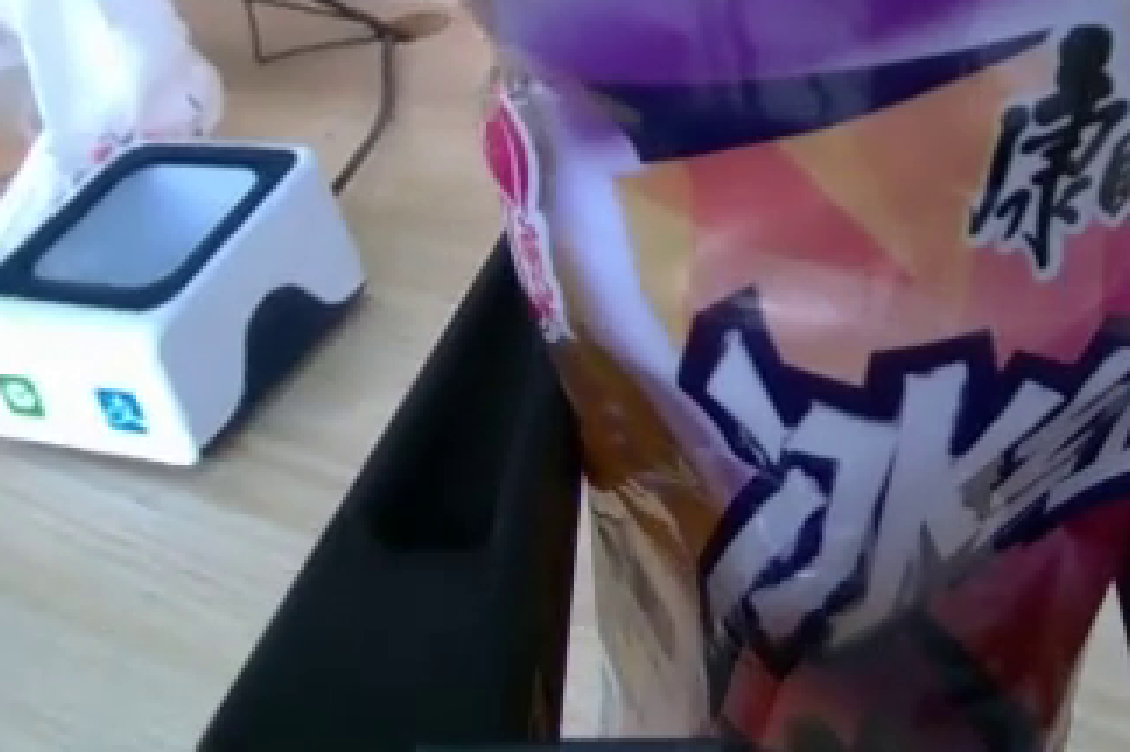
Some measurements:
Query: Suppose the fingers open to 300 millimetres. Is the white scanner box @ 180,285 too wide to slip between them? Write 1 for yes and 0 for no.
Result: 0
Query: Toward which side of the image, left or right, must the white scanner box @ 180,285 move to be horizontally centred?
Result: right
